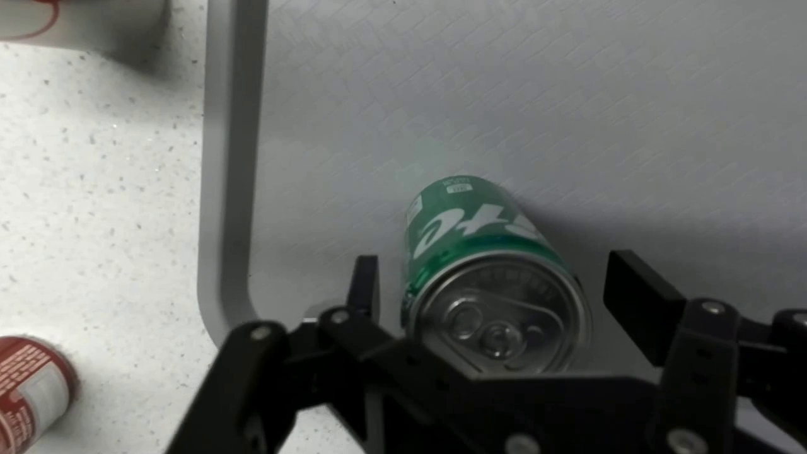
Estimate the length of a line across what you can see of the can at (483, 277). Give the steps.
True size ≈ 5.0 cm
Endpoints: (405, 277), (575, 277)
Size in the image = 575 - 405 = 170 px
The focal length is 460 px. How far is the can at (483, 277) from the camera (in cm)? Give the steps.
Depth = focal length × true size / size in the image = 460 × 5.0 / 170 = 13.5 cm
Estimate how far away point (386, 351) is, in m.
0.095
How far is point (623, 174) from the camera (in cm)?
22.4
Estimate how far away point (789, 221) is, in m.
0.231
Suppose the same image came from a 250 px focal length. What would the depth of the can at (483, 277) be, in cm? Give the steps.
Depth = focal length × true size / size in the image = 250 × 5.0 / 170 = 7.4 cm
